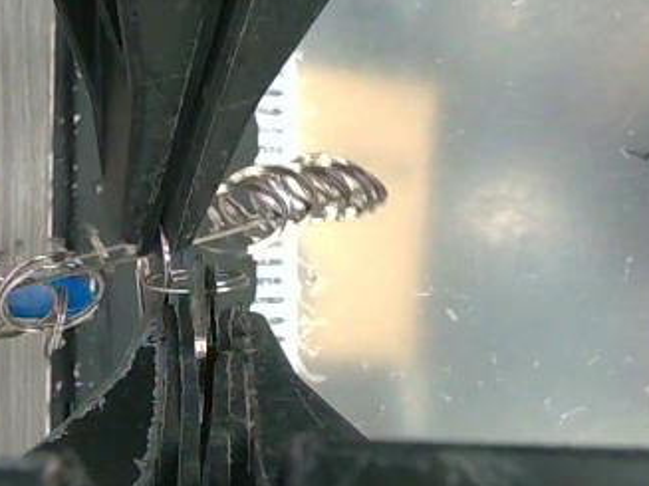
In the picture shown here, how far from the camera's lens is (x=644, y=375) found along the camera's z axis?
0.550 meters

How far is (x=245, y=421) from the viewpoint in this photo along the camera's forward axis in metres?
0.088

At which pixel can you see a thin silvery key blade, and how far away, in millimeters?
[197,338], 122 millimeters

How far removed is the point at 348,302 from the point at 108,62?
344mm

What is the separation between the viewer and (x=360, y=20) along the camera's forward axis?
0.469 m

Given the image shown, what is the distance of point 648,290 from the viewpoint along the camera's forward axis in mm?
551

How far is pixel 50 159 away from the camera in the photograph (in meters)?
0.403

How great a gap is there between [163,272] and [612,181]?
0.455 metres

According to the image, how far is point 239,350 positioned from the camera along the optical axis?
0.114m

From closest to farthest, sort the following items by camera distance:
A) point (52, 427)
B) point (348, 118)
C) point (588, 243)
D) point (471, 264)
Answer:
point (52, 427)
point (348, 118)
point (471, 264)
point (588, 243)

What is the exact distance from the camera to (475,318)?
0.500 metres

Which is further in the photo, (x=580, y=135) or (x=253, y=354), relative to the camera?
(x=580, y=135)

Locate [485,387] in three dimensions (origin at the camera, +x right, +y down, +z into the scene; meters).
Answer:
(0.099, 0.090, 0.503)

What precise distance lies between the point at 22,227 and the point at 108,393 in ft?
1.083

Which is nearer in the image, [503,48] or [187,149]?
[187,149]

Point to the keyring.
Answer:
(286, 195)

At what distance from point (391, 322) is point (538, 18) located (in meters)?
0.219

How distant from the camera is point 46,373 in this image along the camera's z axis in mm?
402

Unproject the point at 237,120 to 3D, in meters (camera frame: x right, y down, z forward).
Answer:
(-0.014, -0.020, 0.125)
